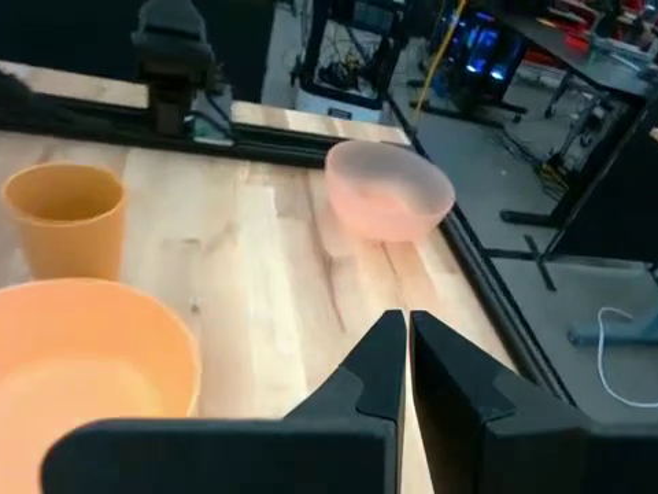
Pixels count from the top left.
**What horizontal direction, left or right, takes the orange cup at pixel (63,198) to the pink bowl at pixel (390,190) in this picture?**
right

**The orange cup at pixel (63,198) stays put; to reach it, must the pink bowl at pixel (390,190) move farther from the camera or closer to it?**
closer

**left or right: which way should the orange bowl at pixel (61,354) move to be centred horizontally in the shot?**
right

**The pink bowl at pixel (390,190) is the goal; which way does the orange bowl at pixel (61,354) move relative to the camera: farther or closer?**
farther

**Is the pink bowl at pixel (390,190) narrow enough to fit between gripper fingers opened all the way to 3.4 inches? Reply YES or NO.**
NO

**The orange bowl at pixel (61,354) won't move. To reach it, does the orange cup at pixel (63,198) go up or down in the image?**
down

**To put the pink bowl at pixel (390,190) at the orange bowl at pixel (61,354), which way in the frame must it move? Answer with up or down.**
down

